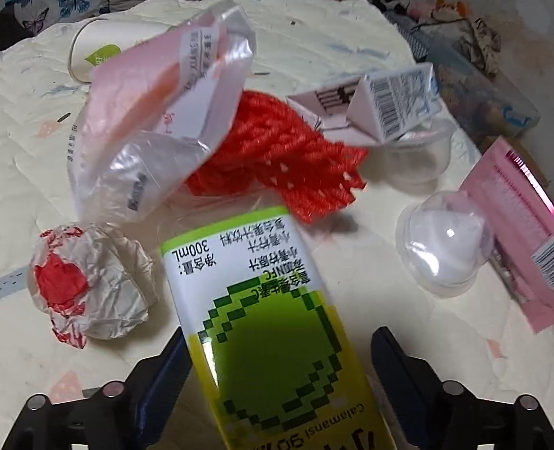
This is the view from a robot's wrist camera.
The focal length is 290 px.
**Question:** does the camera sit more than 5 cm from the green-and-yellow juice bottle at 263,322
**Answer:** Yes.

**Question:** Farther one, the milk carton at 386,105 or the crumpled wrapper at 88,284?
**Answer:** The milk carton.

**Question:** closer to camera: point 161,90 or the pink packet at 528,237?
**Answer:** Point 161,90.

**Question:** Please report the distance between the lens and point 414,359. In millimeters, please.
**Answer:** About 83 mm.

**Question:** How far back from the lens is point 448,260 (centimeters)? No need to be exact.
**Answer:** About 16 cm.

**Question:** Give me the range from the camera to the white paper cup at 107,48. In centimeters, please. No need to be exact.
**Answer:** About 17 cm.

